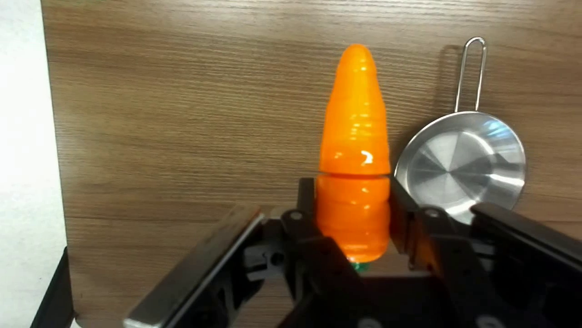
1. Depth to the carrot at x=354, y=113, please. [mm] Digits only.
143
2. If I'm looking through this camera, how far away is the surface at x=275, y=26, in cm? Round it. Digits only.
33
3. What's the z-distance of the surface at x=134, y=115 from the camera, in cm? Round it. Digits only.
34
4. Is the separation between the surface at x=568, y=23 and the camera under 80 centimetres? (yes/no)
Yes
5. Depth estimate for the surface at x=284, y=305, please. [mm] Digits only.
404
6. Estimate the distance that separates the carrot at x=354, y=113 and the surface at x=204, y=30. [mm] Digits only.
239
